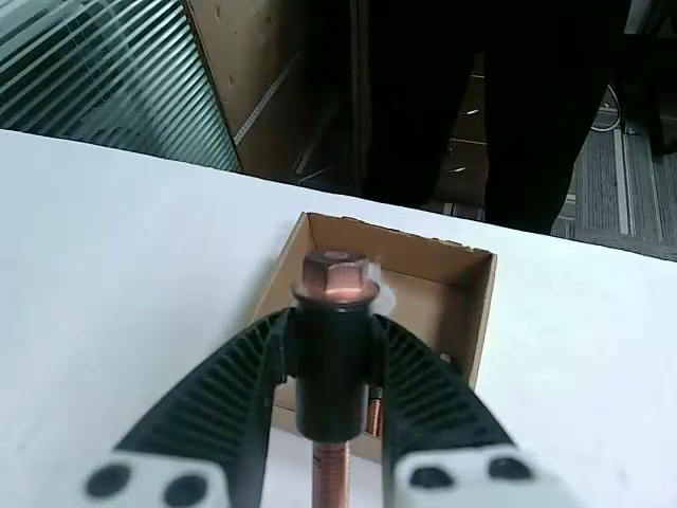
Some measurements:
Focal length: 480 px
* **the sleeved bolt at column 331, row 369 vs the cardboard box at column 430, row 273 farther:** cardboard box
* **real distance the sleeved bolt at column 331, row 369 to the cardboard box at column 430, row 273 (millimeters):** 265
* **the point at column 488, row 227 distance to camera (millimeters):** 427
